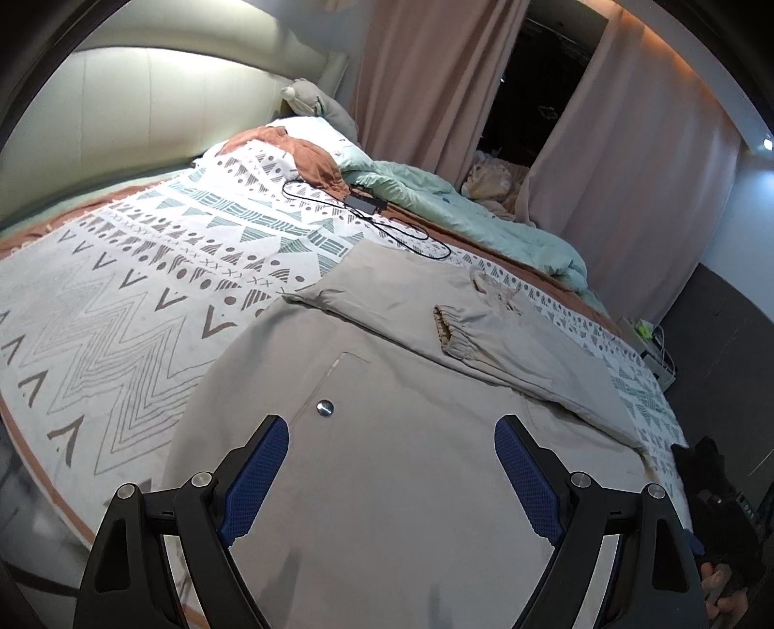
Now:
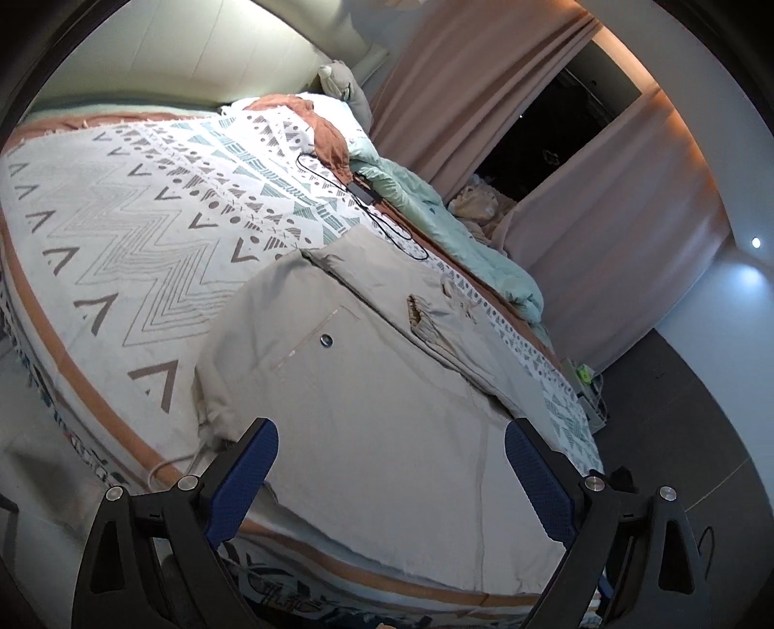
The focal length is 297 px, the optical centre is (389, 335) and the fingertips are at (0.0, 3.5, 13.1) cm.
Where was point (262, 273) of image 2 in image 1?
[233, 345]
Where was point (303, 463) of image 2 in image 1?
[300, 572]
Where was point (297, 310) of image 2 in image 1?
[284, 378]
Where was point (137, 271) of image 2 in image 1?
[102, 382]
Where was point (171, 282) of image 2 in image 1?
[135, 386]
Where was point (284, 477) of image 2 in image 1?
[278, 597]
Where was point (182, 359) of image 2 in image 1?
[155, 477]
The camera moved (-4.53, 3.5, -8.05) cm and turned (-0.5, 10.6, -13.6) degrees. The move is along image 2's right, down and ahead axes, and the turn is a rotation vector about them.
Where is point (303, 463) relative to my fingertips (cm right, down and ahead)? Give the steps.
In image 1: (300, 572)
Lens distortion: too large to triangulate
Depth by eye ≈ 19.5 cm
Right of the camera ≈ -6.3 cm
Down from the camera ≈ 9.3 cm
Offset = (right, down, depth) - fingertips = (-6.3, 9.3, 19.5) - (0.0, 3.5, 13.1) = (-6.3, 5.8, 6.4) cm
Is that point where the fingertips would close? no
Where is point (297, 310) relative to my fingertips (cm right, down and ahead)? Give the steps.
In image 1: (284, 378)
Lens distortion: small
Without the rotation = (284, 378) rotated by (0.5, -10.6, 13.6) degrees = (210, 344)
Disparity in x = 210 - 297 = -87 px
Pixels from centre = 210 - 389 = -179 px
Depth = (focal length · move right - pixels from centre · move ahead) / disparity = (297 · (-4.53) - (-179) · (-8.05)) / (-87) = (-1345.41 - 1440.95) / (-87) = -2786.36 / (-87) = 32.0 cm
Right of the camera ≈ -10.3 cm
Down from the camera ≈ -2.8 cm
Offset = (right, down, depth) - fingertips = (-10.3, -2.8, 32.0) - (0.0, 3.5, 13.1) = (-10.3, -6.3, 18.9) cm
Is that point where the fingertips would close? no
